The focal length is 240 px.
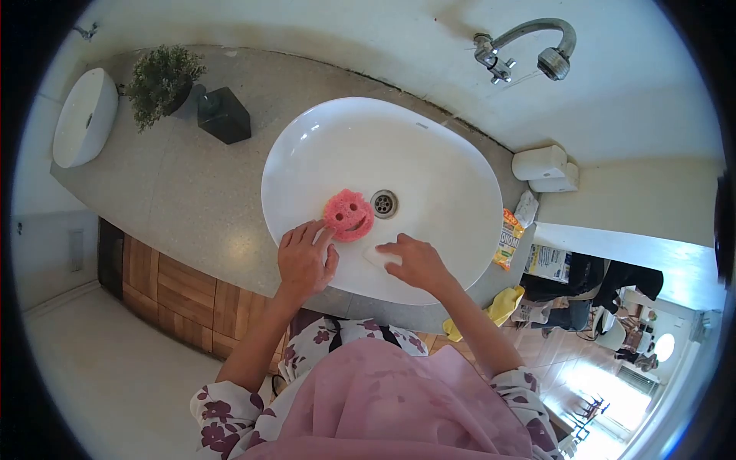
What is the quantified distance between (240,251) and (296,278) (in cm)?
22.4

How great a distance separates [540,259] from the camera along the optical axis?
956mm

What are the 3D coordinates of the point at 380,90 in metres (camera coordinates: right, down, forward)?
(0.022, -0.349, 0.522)

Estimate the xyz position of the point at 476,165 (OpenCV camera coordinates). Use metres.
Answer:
(0.217, -0.133, 0.444)

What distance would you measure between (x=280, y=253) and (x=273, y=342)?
0.483 ft

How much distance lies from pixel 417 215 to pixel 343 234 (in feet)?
0.57

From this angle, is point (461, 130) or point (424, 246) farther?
point (461, 130)

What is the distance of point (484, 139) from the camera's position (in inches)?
23.07

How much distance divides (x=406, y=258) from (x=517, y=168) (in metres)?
0.49

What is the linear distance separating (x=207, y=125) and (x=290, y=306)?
1.198 feet

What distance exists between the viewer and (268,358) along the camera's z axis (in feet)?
1.02

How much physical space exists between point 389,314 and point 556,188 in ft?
1.99

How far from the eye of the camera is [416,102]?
53.6cm

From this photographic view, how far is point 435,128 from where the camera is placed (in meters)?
0.43

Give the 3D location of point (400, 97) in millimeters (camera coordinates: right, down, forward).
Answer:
(71, -331, 526)

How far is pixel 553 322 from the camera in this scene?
54.82 inches

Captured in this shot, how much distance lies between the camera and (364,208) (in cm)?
46.4

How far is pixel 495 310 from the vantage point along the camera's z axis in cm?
61.2

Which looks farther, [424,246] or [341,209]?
[341,209]

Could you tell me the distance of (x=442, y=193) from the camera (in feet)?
1.59
